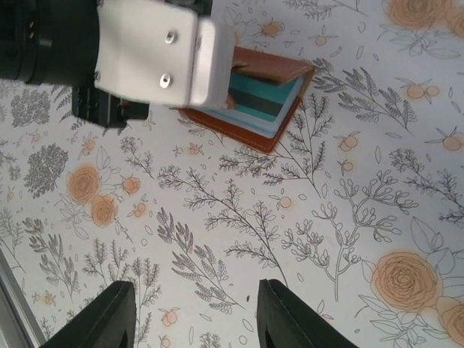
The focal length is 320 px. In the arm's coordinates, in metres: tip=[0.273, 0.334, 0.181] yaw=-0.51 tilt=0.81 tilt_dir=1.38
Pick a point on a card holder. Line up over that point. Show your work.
Card holder: at (270, 67)
Going straight down, the gripper lands at: (271, 291)
Error right in the image ≈ 0.017 m
Error up in the image ≈ 0.164 m
Image right, in the arm's axes = (cos(yaw), sin(yaw)) = (cos(-0.51), sin(-0.51)) = (0.873, -0.488)
Image up, in the arm's axes = (-sin(yaw), cos(yaw)) = (0.488, 0.873)
Move = error right × image right + error up × image up = 0.017 × (0.873, -0.488) + 0.164 × (0.488, 0.873) = (0.095, 0.135) m
Goal = tip + move = (0.273, 0.334) + (0.095, 0.135) = (0.368, 0.469) m
Distance to move = √(0.095² + 0.135²) = 0.165 m
Lined up before the move (within 0.02 m)? 0.165 ≥ 0.02, so no
